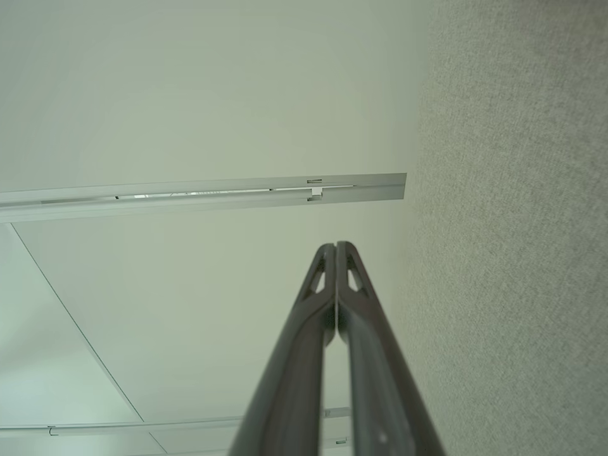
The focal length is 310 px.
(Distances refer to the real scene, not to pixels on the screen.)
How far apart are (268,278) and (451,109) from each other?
71.0cm

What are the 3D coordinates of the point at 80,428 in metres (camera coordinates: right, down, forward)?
(-0.905, 0.811, 1.275)

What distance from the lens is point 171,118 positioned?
26.35 inches

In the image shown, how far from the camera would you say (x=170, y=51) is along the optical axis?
601 mm

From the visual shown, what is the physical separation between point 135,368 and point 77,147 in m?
0.77

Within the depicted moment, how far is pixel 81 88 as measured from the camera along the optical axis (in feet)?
2.10

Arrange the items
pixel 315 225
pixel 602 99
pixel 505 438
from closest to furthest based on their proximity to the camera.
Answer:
pixel 602 99 → pixel 505 438 → pixel 315 225

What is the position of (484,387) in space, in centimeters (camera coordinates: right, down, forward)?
(13.4, 11.9, 22.1)

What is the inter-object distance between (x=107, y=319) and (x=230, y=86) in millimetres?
780

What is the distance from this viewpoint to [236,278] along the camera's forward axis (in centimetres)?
88.4

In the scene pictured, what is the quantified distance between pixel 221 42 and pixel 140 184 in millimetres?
368

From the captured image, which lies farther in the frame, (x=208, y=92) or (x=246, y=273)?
(x=246, y=273)

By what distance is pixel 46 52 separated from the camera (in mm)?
606

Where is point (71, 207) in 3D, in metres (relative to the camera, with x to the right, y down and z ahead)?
(-0.538, -0.048, 0.746)

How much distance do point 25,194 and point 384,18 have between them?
875 mm

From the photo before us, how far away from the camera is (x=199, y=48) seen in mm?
597

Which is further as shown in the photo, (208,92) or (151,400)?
(151,400)

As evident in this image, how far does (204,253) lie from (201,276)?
0.262 ft

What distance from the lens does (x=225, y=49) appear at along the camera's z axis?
595 mm

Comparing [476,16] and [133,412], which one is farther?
[133,412]

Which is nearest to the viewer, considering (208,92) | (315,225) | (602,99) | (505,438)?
(602,99)

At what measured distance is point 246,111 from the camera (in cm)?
65.9

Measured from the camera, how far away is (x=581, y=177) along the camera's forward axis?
0.13 meters
